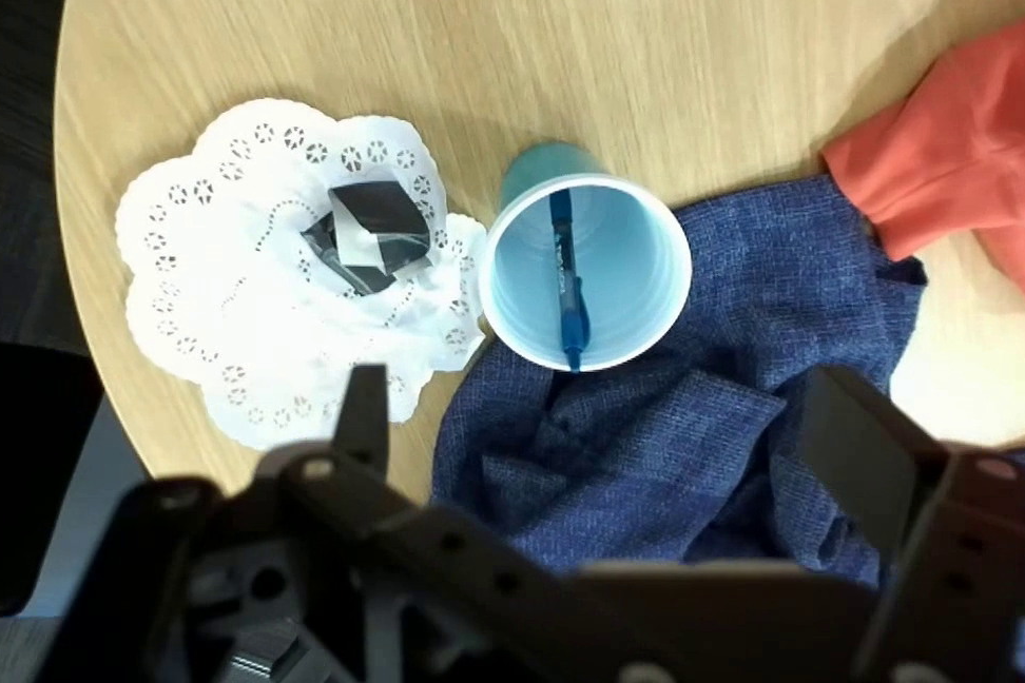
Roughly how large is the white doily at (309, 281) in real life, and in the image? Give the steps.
Physical size ≈ 20.2 cm
Endpoints: (201, 136), (409, 415)
Size in the image = sqrt((409 - 201)^2 + (415 - 136)^2) = 348 px
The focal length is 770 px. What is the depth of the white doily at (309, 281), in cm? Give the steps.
Distance = focal length * physical size / size in the image = 770 * 20.2 / 348 = 44.7 cm
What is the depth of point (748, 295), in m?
0.491
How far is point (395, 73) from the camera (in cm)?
42.5
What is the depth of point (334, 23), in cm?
41.1
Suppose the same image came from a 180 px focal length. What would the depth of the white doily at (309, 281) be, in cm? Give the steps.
Distance = focal length * physical size / size in the image = 180 * 20.2 / 348 = 10.4 cm
